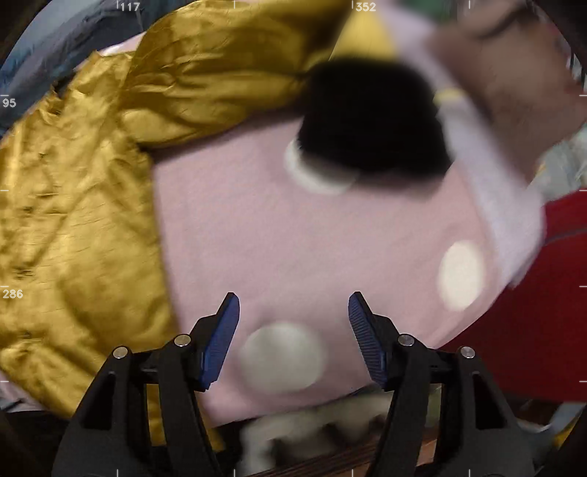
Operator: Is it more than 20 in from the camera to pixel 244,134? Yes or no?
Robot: no
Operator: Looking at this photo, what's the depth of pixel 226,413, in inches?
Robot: 8.0
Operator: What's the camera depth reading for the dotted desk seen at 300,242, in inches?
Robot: 9.0
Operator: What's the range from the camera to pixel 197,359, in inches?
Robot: 2.7
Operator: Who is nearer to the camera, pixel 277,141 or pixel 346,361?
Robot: pixel 346,361
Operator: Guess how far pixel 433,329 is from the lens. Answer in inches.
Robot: 8.4
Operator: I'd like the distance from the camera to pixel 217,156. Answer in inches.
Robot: 9.4
